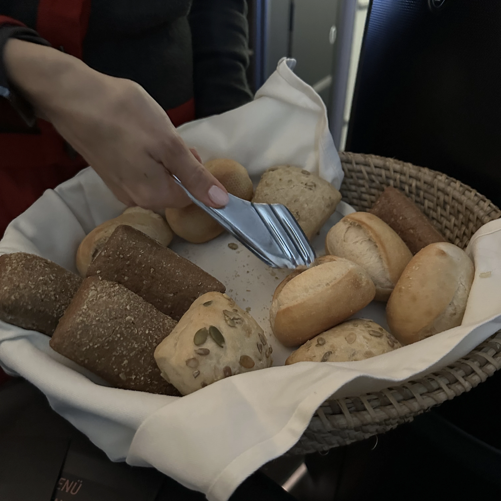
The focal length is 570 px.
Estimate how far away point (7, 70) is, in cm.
33.9
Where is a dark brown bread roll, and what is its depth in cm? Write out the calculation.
Pixel: (152, 271)
Edges: (103, 248), (223, 291)
Apparent span = √((223 − 103)² + (291 − 248)²) = 127 px
Physical span ≈ 8.4 cm
Distance from the camera = focal length × physical span / apparent span = 570 × 8.4 / 127 = 37.7 cm
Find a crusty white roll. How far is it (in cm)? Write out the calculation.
Pixel: (212, 344)
Edges: (159, 366), (259, 326)
Apparent span = √((259 − 159)² + (366 − 326)²) = 108 px
Physical span ≈ 6.0 cm
Distance from the camera = focal length × physical span / apparent span = 570 × 6.0 / 108 = 31.7 cm
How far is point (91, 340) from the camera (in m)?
0.325
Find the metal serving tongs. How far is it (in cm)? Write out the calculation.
Pixel: (262, 231)
Edges: (171, 175), (313, 259)
Apparent span = √((313 − 171)² + (259 − 175)²) = 165 px
Physical span ≈ 11.2 cm
Distance from the camera = focal length × physical span / apparent span = 570 × 11.2 / 165 = 38.7 cm
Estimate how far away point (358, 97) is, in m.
0.456
